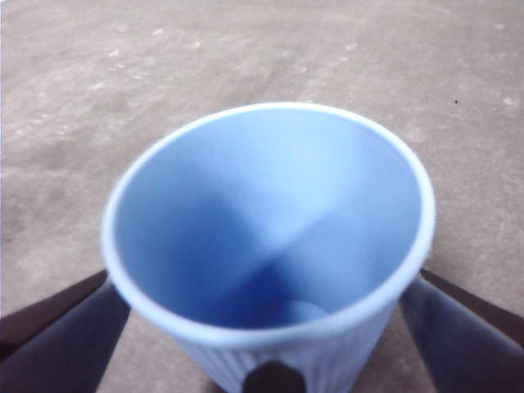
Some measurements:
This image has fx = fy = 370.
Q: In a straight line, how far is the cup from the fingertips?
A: Around 2 centimeters
